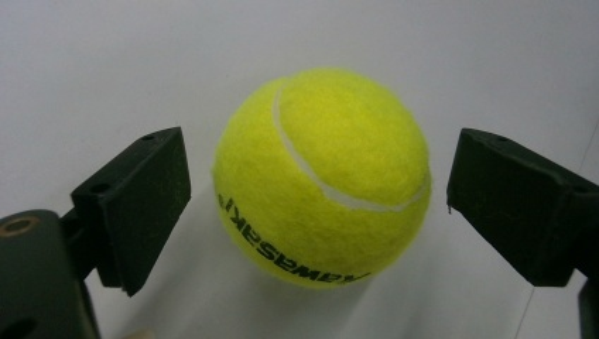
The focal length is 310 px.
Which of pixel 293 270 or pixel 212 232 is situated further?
pixel 212 232

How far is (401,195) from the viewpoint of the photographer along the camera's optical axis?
7.3cm

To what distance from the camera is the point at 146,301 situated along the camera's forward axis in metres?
0.106

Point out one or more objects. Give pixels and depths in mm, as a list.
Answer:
- tennis ball (321, 175): 68 mm

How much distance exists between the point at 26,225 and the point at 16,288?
0.020m

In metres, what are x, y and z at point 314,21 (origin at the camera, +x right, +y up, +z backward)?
(0.008, 0.083, -0.171)

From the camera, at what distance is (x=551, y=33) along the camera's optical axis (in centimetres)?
20.9

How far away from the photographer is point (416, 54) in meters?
0.176

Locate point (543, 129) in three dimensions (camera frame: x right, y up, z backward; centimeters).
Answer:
(13.9, 2.3, -17.3)

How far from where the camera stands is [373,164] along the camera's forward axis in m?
0.071

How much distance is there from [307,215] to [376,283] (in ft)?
0.233

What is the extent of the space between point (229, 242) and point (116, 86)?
8.5 centimetres

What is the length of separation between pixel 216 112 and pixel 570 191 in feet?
0.405

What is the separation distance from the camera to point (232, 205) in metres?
0.078

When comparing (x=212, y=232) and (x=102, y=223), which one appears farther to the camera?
(x=212, y=232)

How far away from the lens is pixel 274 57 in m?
0.156

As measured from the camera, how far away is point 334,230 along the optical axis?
0.229ft
